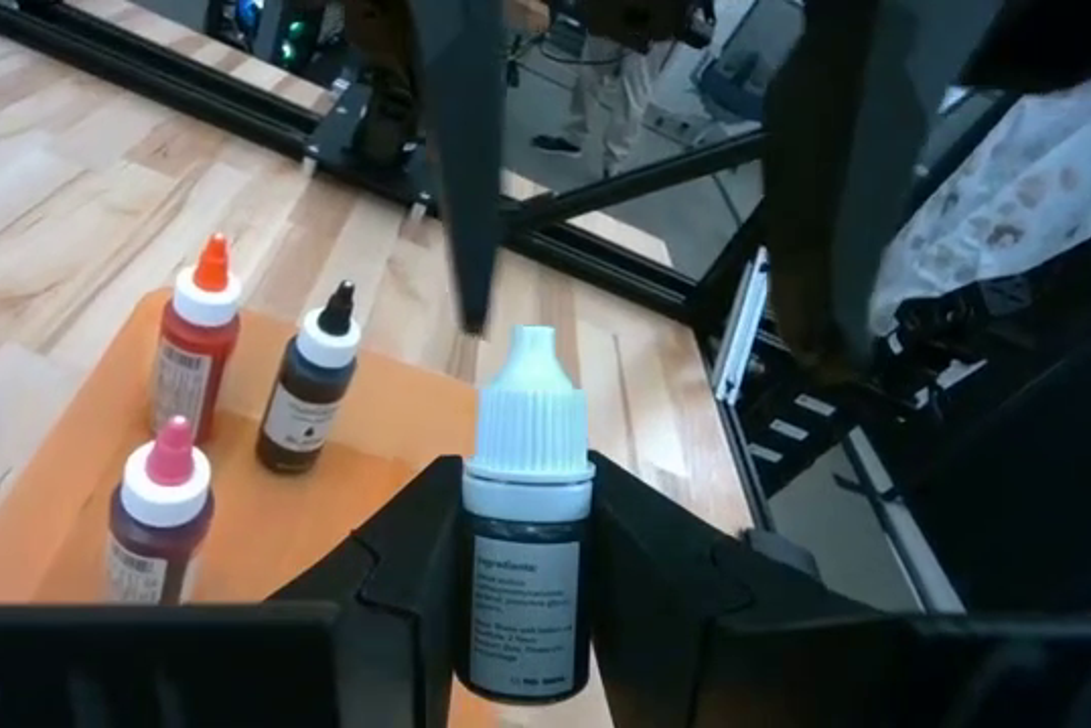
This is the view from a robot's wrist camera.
Is the white cap at (532,422) small enough across to fit a 3 centimetres opening? Return a boolean. true
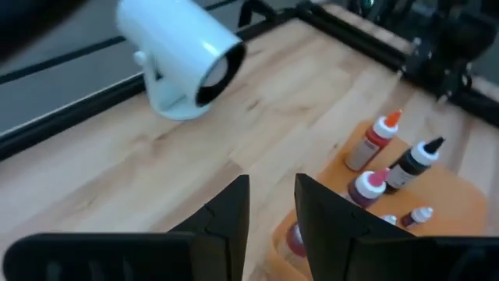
Is the bottle at (378,135) small enough across to fit a 8 centimetres opening? Return a boolean. true
